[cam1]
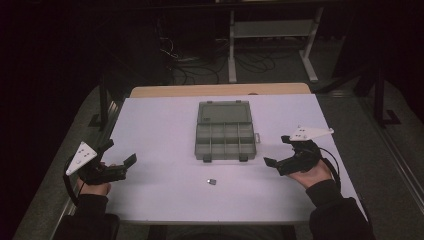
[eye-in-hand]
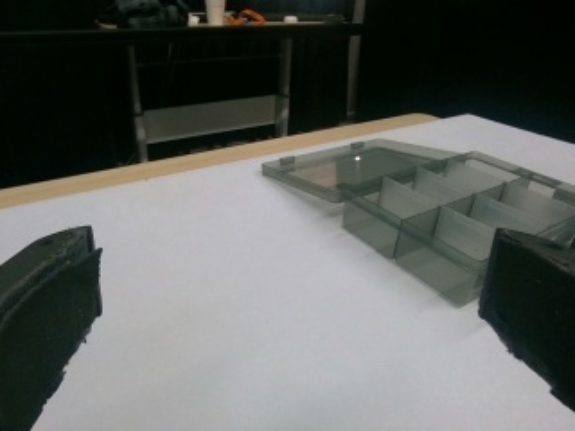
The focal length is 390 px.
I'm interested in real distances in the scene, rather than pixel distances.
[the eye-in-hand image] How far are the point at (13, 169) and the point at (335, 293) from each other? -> 1246 millimetres
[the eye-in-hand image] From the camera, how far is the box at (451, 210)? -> 328 millimetres
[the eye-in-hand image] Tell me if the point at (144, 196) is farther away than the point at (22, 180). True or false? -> False
